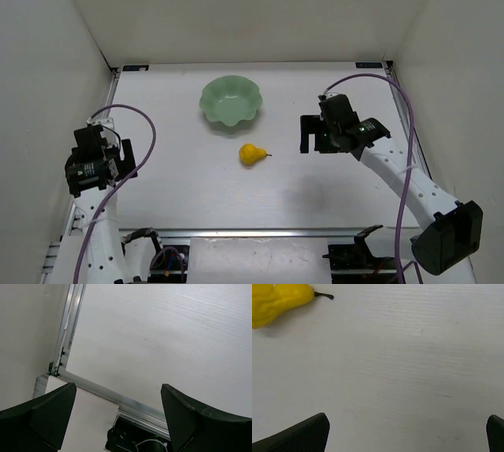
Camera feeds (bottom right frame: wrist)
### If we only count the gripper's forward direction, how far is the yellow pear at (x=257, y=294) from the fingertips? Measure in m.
0.146 m.

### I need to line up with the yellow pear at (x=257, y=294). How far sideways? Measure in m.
0.146 m to the left.

